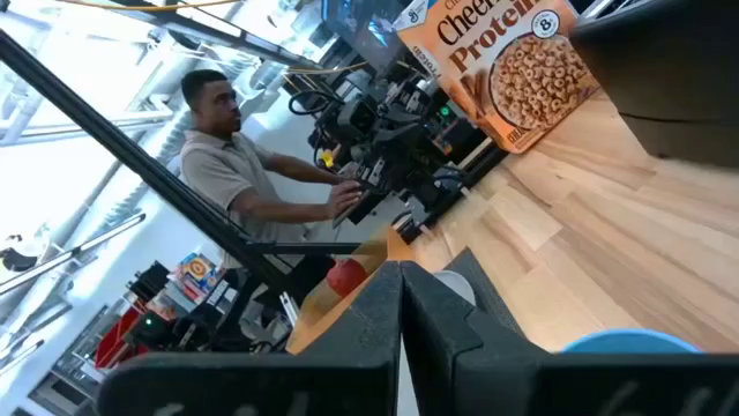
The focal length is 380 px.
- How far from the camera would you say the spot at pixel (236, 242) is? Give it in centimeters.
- 77.8 centimeters
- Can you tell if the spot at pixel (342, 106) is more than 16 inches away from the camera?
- Yes
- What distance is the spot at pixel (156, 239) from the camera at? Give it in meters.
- 4.396 meters
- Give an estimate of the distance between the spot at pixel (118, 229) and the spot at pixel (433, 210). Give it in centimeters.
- 461.3 centimeters
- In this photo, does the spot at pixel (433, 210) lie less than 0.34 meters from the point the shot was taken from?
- No
